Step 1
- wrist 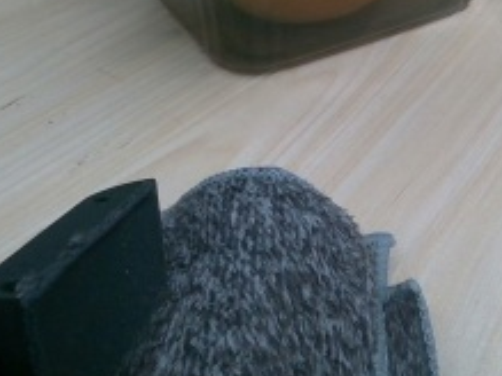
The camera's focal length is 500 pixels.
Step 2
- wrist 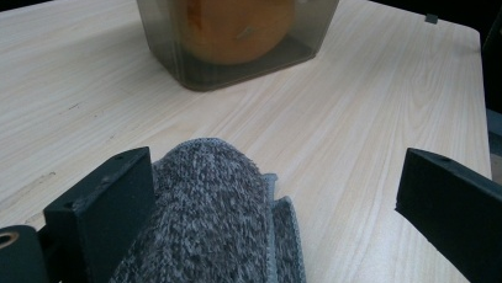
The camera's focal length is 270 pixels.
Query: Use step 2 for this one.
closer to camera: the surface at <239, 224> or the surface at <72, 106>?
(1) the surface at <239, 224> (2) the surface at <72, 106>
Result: 1
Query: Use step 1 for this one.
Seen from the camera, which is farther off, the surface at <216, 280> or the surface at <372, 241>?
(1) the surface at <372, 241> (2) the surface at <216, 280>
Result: 1
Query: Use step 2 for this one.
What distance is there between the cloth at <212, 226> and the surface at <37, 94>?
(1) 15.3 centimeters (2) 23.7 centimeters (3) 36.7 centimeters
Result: 2
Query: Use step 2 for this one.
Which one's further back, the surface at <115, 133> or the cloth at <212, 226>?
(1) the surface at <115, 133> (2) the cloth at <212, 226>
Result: 1
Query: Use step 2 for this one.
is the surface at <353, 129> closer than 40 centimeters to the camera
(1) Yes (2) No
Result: 1
